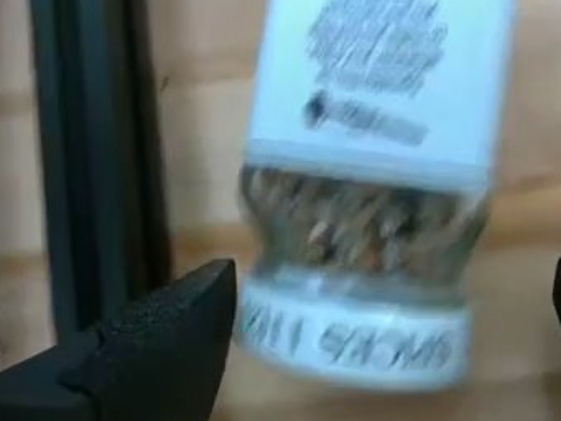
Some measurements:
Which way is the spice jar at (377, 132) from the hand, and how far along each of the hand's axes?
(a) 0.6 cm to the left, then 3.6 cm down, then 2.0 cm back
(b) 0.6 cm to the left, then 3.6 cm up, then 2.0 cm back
b

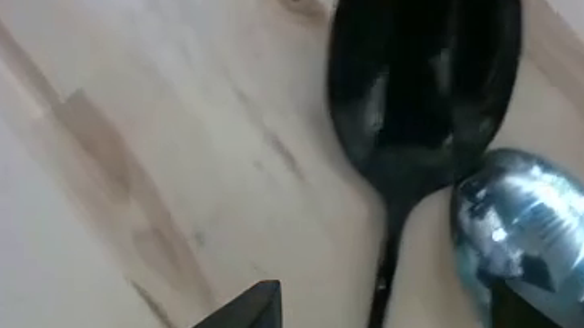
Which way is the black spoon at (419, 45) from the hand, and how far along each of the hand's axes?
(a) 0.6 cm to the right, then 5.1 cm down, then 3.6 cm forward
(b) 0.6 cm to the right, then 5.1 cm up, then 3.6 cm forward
b

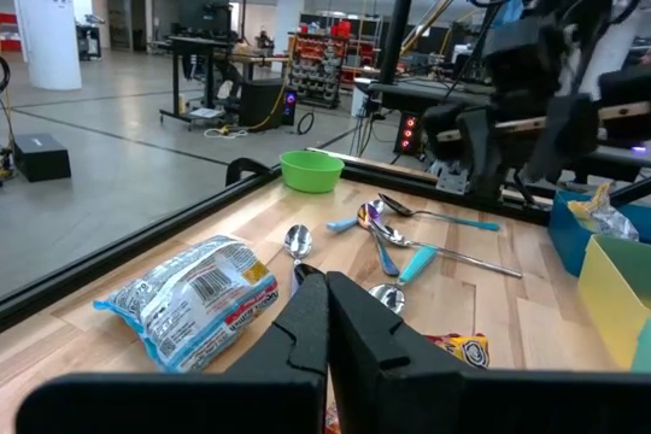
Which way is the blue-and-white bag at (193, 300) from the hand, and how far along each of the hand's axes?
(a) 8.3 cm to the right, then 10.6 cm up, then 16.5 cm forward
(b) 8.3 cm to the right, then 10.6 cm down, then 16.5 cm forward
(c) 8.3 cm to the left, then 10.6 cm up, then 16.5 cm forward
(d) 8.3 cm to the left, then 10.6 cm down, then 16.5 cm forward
d

